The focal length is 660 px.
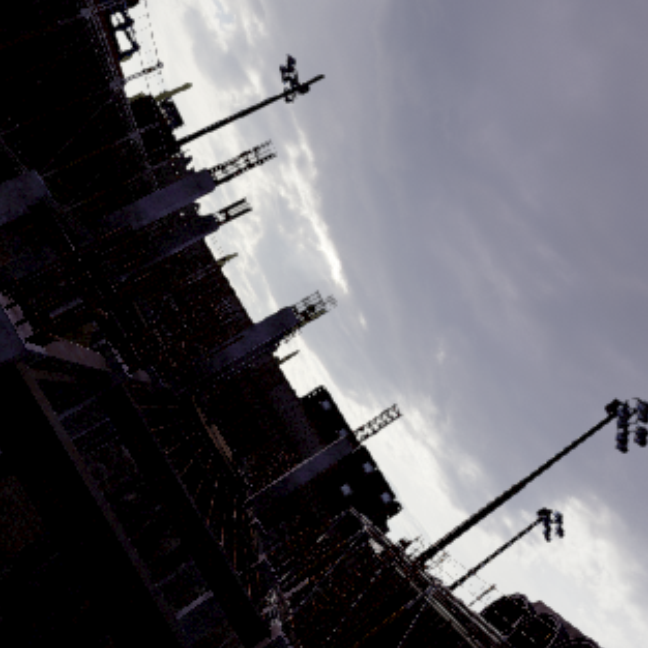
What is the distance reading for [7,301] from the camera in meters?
5.61

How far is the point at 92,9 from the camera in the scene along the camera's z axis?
1716 centimetres

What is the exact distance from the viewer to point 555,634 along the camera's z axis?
14.9m

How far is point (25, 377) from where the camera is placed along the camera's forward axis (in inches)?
216

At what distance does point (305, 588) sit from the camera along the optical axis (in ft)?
97.0

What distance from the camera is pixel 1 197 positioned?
1522cm

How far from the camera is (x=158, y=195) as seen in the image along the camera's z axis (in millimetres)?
20682

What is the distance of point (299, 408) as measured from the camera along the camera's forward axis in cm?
5247
